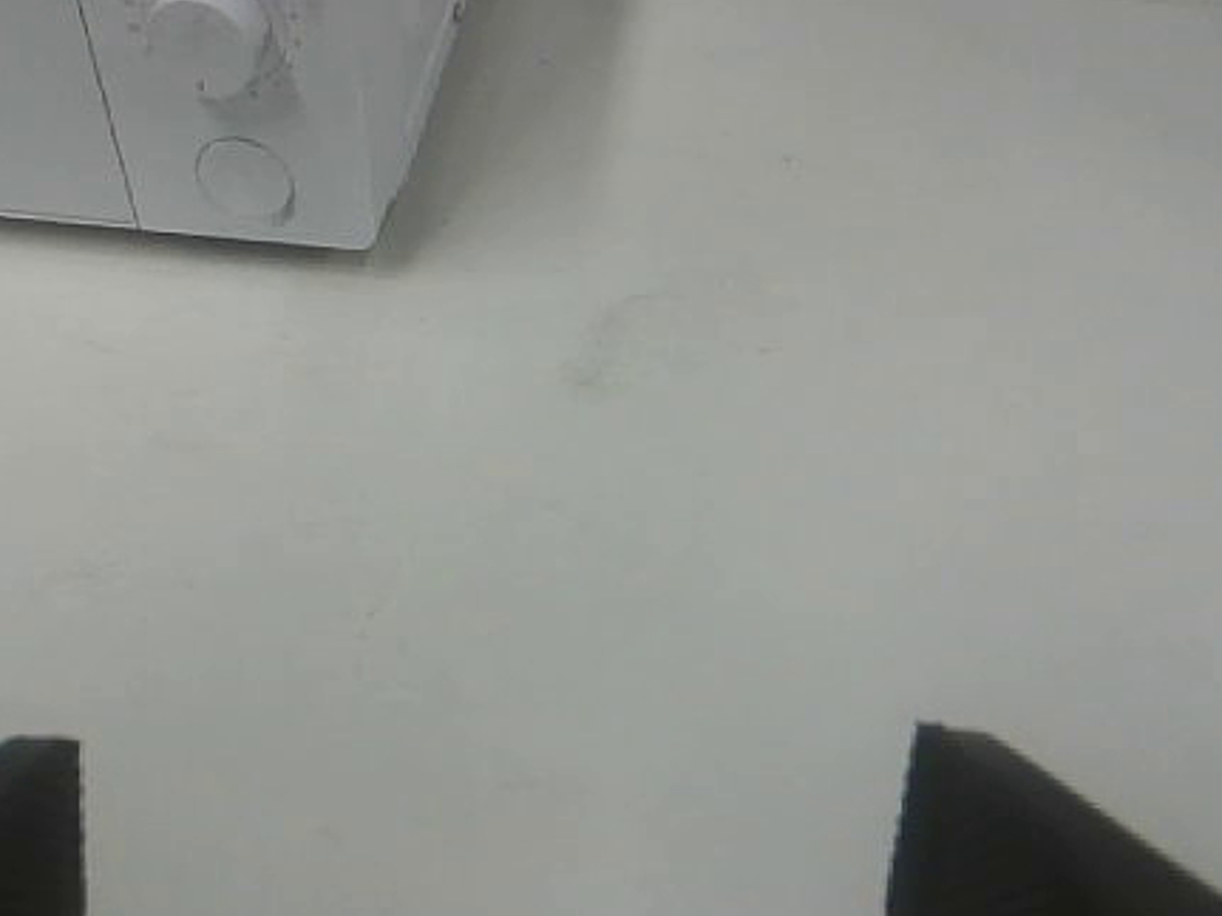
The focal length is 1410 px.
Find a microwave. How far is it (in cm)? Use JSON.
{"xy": [168, 38], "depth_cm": 45.6}
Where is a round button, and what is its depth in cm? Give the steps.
Pixel: (245, 180)
Endpoints: (199, 157), (291, 203)
Size in pixels = √((291 - 199)² + (203 - 157)²) = 103 px
Real size ≈ 3.6 cm
Distance = focal length · real size / size in pixels = 1410 · 3.6 / 103 = 49.3 cm
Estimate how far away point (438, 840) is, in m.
0.38
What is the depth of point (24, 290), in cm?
54.5
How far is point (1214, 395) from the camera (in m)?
0.49
